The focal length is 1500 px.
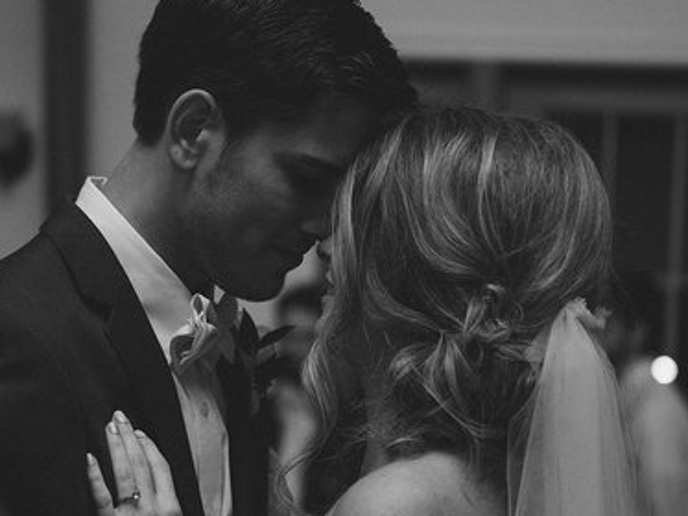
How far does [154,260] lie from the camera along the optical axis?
5.95ft

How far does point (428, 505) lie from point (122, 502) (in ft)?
1.07

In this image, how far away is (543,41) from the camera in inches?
195

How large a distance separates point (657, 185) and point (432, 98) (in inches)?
130

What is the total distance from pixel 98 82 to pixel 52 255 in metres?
3.61

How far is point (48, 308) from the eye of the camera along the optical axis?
1.61m

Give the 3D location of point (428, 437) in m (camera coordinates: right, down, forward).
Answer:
(0.09, 0.20, 1.65)

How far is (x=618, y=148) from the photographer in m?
5.03

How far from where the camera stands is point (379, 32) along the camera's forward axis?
1833mm

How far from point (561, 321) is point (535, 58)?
3398 mm

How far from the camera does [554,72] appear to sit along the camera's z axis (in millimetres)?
5039

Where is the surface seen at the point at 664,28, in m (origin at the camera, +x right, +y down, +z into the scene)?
(1.04, -0.75, 4.91)

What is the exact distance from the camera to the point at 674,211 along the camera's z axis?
4977 millimetres

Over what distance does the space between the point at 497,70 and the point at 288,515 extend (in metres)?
3.14

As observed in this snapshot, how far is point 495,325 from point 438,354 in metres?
0.07

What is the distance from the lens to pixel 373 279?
1691mm

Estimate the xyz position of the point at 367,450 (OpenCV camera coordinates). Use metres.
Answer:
(0.03, 0.22, 1.69)

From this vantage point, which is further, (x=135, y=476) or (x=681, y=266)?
(x=681, y=266)

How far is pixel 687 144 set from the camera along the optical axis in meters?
5.00

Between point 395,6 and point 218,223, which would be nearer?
point 218,223

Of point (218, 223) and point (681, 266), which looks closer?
point (218, 223)
